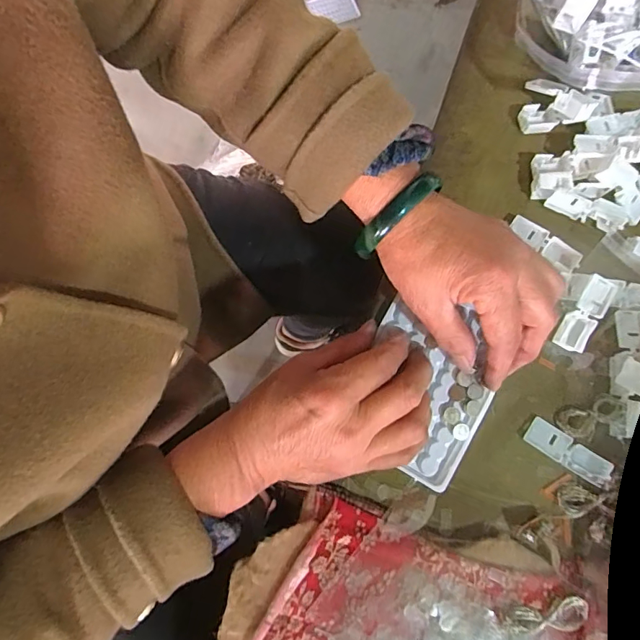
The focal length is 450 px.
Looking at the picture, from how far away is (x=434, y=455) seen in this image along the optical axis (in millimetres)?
305

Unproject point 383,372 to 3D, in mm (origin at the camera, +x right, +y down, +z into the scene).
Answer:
(39, 32, 273)

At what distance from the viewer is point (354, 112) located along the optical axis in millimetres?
246

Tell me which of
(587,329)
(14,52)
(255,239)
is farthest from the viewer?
(255,239)

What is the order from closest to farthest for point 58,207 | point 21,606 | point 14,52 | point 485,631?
point 14,52 < point 58,207 < point 21,606 < point 485,631

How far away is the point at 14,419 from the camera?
176 mm

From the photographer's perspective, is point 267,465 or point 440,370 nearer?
point 267,465

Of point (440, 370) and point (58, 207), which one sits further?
point (440, 370)

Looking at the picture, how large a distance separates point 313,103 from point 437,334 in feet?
0.514

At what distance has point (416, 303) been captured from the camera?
0.278 metres

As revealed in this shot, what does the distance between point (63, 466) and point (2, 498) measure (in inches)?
1.05

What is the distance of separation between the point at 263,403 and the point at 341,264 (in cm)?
21.4

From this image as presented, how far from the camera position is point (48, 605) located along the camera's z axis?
232 mm

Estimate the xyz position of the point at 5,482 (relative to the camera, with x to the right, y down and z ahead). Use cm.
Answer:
(-11.7, 6.0, 16.6)

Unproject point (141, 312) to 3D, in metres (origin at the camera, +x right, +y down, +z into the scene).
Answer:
(-0.091, -0.004, 0.228)

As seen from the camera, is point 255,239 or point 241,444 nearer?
point 241,444

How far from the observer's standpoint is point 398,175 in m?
0.265

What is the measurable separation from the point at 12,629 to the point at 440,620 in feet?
0.764

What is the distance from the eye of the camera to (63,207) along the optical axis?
0.194 metres

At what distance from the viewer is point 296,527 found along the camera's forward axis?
0.286 meters

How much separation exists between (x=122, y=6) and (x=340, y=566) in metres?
0.341

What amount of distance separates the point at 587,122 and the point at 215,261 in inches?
13.26

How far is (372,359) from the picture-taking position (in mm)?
276
